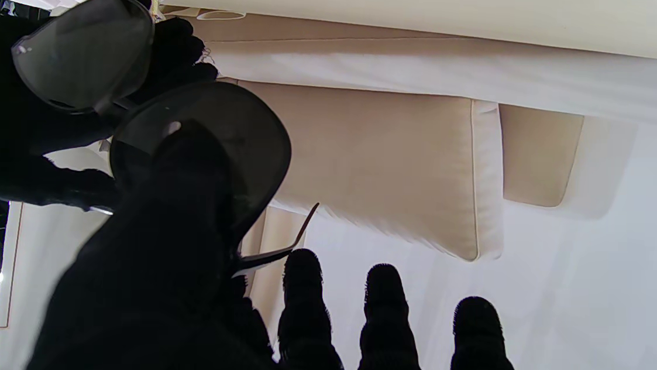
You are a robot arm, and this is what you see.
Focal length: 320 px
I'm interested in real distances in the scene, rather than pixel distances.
The direct distance between point (x=649, y=75) and point (x=30, y=144) works out to 56.6 cm.
In this image, the depth of point (x=30, y=144) is roughly 19.1 cm.
Seen from the camera, point (x=437, y=217) lies at a depth of 45.4 cm.
The camera sees point (x=605, y=119) at a depth of 37.0 cm.
Measured from the camera, point (x=97, y=98) is 18.8 cm away.
